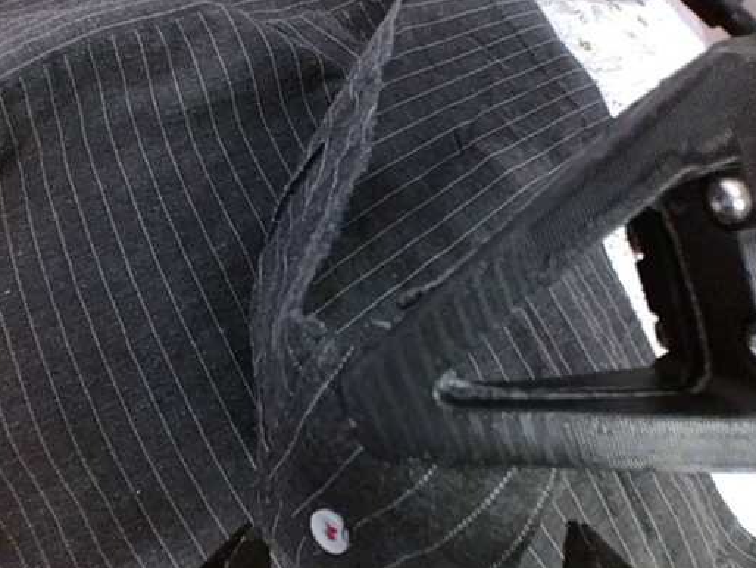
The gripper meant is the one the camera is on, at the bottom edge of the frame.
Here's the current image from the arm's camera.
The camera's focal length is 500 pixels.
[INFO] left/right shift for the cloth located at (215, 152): 88 millimetres left
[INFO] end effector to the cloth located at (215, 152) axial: 147 millimetres
